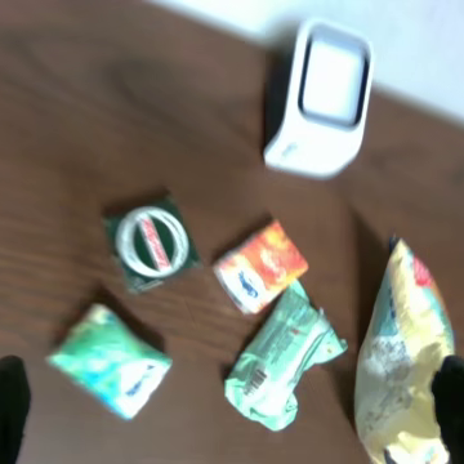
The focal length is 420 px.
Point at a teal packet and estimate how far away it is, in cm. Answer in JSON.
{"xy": [297, 342], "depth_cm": 35.8}
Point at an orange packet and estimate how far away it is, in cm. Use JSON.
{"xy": [259, 268], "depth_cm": 36.9}
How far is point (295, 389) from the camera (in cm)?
38.7
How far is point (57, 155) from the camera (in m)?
0.352
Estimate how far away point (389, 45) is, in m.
0.468
